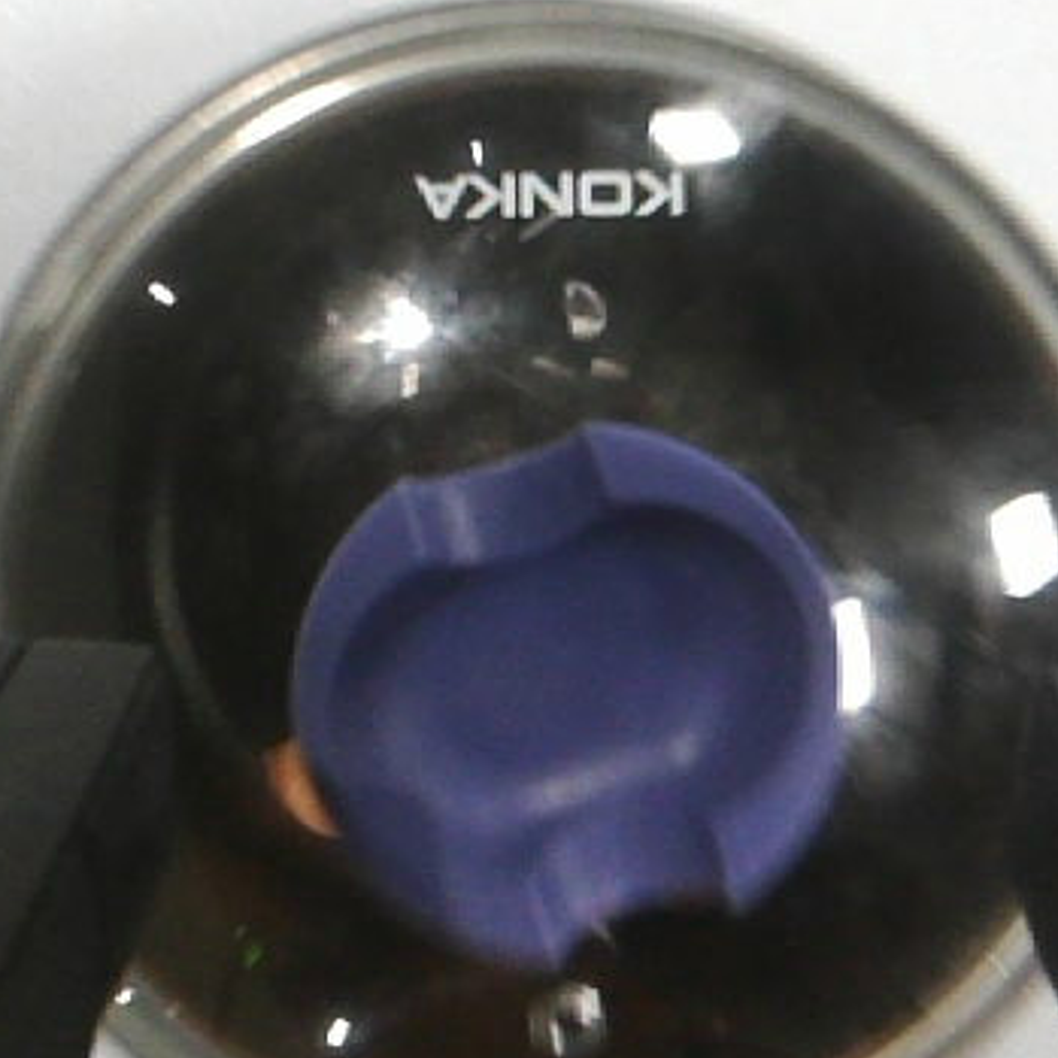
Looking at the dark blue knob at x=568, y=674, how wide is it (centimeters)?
My estimate is 6.1 cm.
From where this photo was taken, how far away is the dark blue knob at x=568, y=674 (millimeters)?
I'd estimate 172 mm.
